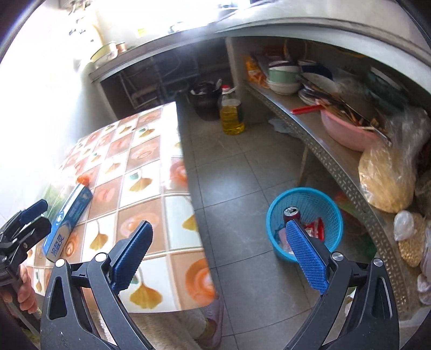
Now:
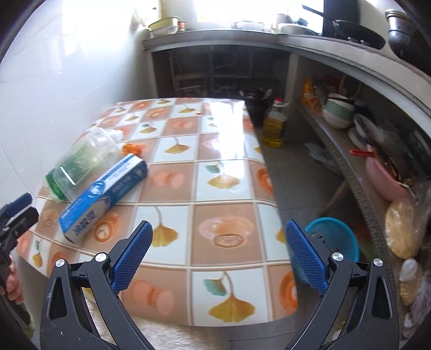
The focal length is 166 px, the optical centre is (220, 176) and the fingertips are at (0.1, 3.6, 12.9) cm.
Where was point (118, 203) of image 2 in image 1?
[76, 224]
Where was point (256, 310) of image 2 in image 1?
[163, 298]
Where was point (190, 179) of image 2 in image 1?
[118, 190]
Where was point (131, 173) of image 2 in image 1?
[78, 199]
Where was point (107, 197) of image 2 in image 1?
[67, 221]
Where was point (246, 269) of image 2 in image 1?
[152, 259]
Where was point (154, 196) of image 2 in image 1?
[96, 212]
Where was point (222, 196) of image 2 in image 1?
[137, 197]
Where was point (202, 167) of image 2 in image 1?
[127, 177]
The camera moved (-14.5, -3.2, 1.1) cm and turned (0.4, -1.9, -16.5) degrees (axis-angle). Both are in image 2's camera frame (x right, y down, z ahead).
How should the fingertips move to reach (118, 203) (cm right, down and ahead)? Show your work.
In image 1: (76, 224)
Lens distortion: too large to triangulate
Depth ≈ 24.9 cm
Right of the camera ≈ -17.9 cm
Down from the camera ≈ 4.7 cm
Offset = (right, down, depth) - fingertips = (-17.9, 4.7, 24.9) - (0.1, 3.6, 12.9) = (-18.0, 1.1, 12.0) cm
If I closed now, would that point be between the fingertips? no
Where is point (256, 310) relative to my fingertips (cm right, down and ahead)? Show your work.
In image 1: (163, 298)
Lens distortion: too large to triangulate
Depth ≈ 14.3 cm
Right of the camera ≈ 4.2 cm
Down from the camera ≈ 15.6 cm
Offset = (right, down, depth) - fingertips = (4.2, 15.6, 14.3) - (0.1, 3.6, 12.9) = (4.1, 12.0, 1.4) cm
If I closed now, would that point be between the fingertips? no
